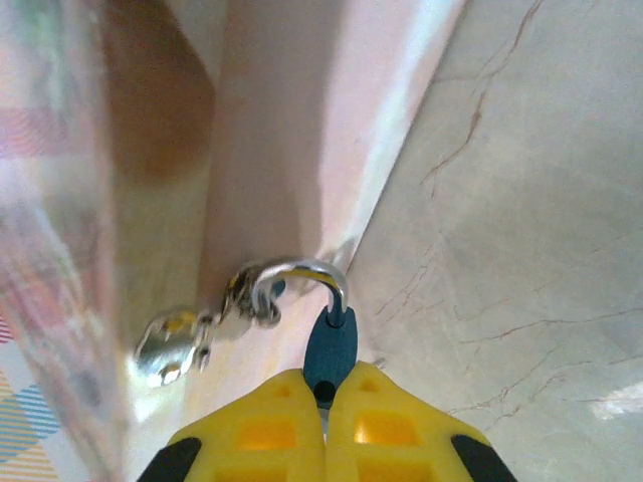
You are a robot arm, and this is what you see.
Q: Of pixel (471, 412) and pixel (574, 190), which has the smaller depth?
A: Pixel (574, 190).
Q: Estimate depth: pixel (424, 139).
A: About 0.111 m.
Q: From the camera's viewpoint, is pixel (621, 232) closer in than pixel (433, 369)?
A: Yep.
